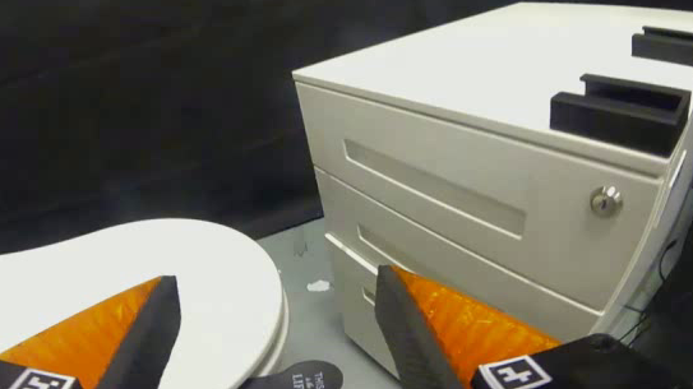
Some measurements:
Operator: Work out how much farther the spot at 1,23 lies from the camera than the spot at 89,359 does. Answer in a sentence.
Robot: The spot at 1,23 is farther by 0.514 m.
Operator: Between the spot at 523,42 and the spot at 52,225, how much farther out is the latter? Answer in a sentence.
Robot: The spot at 52,225 sits 0.520 m further back.
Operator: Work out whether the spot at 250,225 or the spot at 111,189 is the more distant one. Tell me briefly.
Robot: Looks like the spot at 250,225.
